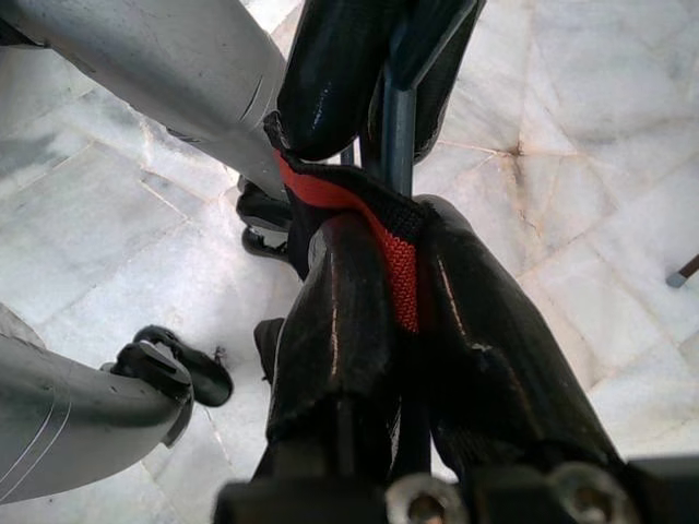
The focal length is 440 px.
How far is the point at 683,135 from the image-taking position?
934 mm

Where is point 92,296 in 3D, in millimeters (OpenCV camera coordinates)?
(-441, 68, 754)

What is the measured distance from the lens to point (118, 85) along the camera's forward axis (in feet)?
0.746

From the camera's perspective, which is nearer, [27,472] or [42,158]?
[27,472]

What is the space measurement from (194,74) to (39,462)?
0.243 meters

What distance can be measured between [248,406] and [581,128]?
0.859 m

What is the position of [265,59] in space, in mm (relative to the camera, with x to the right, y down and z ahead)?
(-51, -121, 269)

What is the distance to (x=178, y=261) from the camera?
2.539 ft

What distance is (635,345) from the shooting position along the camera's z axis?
2.766 feet

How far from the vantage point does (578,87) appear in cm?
93.7

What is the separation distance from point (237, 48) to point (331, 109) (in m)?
0.190

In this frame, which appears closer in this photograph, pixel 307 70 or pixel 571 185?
pixel 307 70

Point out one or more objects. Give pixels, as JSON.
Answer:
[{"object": "hanger rod", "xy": [399, 131]}]

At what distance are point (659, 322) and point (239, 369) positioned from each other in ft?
2.635

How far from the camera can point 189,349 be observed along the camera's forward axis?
0.716 metres

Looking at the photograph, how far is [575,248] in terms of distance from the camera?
866 mm

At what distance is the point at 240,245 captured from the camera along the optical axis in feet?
2.585

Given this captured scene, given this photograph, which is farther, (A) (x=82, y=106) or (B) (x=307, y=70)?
(A) (x=82, y=106)
